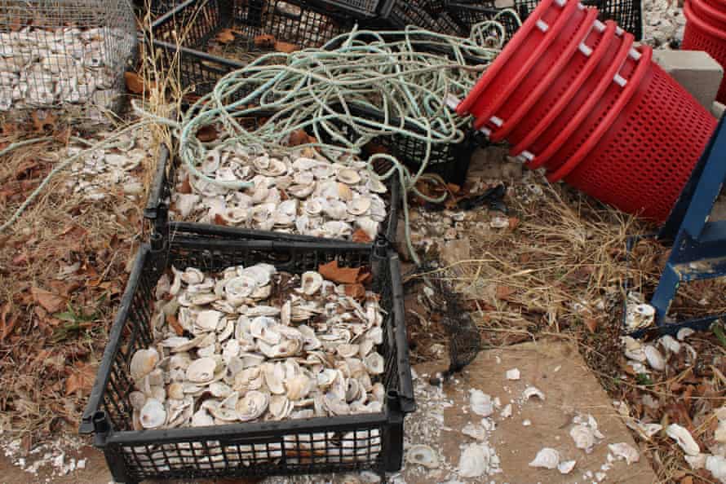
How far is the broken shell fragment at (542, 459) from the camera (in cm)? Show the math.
Opposite edges: (529, 463), (559, 463)
Actual size ≈ 9.7 cm
Size in pixels = 559 - 529 = 30 px
Focal length ≈ 650 px
Distance from the camera = focal length × actual size / size in pixels = 650 × 9.7 / 30 = 210.2 cm
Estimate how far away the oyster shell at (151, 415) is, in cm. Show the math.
Opposite edges: (152, 397), (152, 428)
Actual size ≈ 9.2 cm
Size in pixels = 428 - 397 = 31 px
Distance from the camera = focal length × actual size / size in pixels = 650 × 9.2 / 31 = 192.9 cm
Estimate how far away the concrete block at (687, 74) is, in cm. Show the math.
Opposite edges: (653, 50), (713, 104)
Actual size ≈ 38.3 cm
Size in pixels = √((713 - 653)² + (104 - 50)²) = 81 px
Distance from the camera = focal length × actual size / size in pixels = 650 × 38.3 / 81 = 307.3 cm
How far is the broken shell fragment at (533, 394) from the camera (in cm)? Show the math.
Opposite edges: (522, 394), (544, 394)
Actual size ≈ 7.9 cm
Size in pixels = 544 - 522 = 22 px
Distance from the camera = focal length × actual size / size in pixels = 650 × 7.9 / 22 = 233.4 cm
